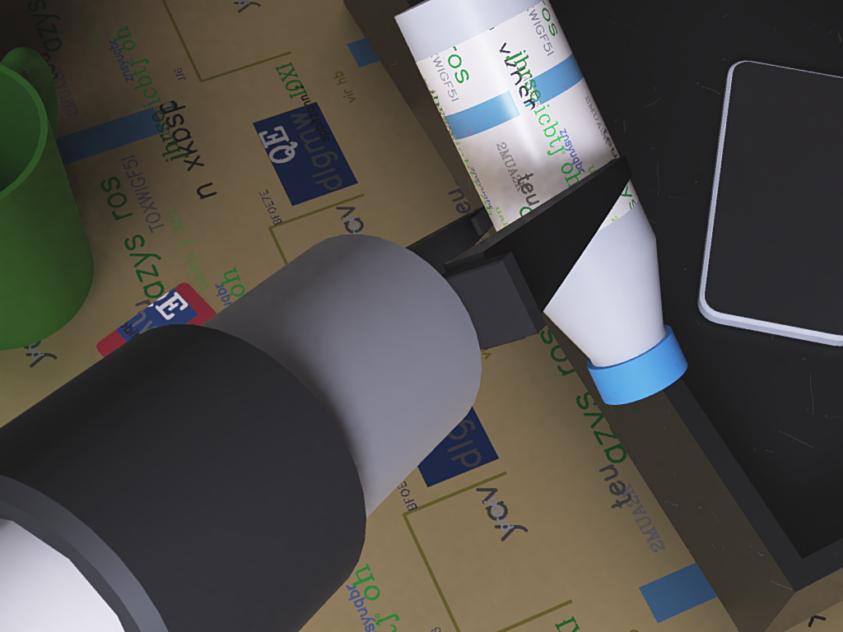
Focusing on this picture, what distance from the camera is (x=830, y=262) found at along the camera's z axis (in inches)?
27.38

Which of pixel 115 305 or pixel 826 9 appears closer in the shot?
pixel 115 305

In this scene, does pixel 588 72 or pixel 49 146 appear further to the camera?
pixel 588 72

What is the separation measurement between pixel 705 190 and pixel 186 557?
1.676 ft

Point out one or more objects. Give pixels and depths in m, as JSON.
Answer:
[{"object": "bottle", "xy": [538, 153], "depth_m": 0.430}]

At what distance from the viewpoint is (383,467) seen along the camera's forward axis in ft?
1.058

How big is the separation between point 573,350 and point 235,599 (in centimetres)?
41.3

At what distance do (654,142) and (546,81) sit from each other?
0.321 meters

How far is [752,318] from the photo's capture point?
0.679 metres

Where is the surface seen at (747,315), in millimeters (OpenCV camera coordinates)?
(154, 0, 679)

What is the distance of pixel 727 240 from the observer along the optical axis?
27.55 inches

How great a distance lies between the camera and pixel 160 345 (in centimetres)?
30.0

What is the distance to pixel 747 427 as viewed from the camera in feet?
2.164

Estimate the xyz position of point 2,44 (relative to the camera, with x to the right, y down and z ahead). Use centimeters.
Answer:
(-22.2, -14.4, 76.1)

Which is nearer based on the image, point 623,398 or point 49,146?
point 623,398

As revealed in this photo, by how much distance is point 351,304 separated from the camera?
331 millimetres

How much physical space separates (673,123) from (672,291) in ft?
0.334

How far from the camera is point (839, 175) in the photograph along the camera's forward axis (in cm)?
72.1
